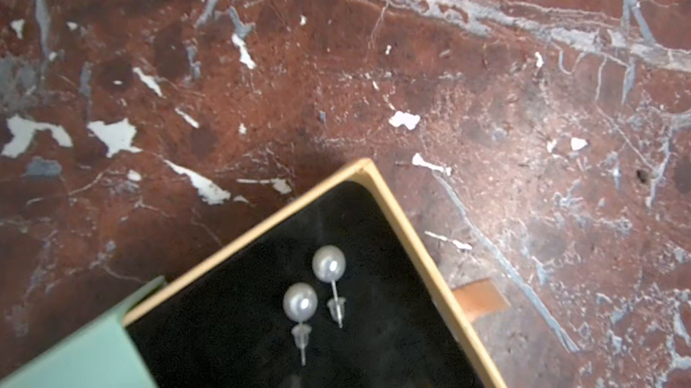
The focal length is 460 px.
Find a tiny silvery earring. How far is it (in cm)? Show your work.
Location: (298, 299)
Endpoints: (300, 282), (300, 352)
Size in the image = 352 − 282 = 70 px
Physical size ≈ 1.6 cm
Distance from the camera = focal length × physical size ÷ size in the image = 460 × 1.6 ÷ 70 = 10.5 cm
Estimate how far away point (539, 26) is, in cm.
14.5
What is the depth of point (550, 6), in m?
0.146
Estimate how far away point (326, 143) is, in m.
0.134
